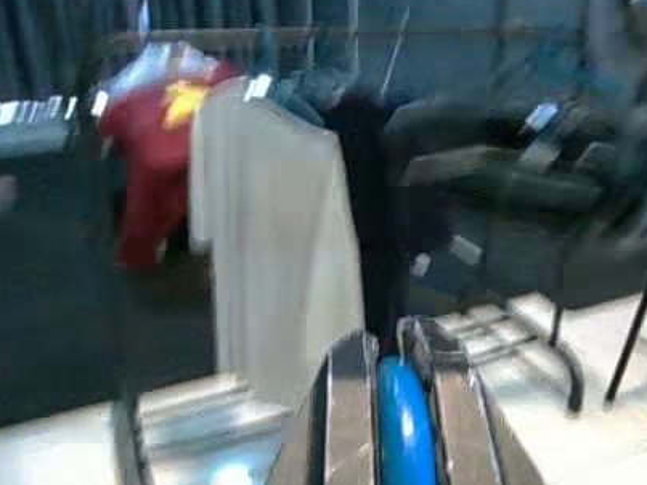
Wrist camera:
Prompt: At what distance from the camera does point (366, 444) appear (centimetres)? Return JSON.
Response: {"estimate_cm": 7.6}

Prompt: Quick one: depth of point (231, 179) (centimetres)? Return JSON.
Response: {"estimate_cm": 120.8}

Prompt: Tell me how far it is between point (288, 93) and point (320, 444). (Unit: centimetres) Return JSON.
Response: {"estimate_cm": 100.6}

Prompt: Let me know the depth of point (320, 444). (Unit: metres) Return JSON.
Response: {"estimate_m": 0.076}

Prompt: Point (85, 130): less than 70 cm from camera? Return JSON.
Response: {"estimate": false}

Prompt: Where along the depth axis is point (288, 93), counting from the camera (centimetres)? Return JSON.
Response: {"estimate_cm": 104.6}

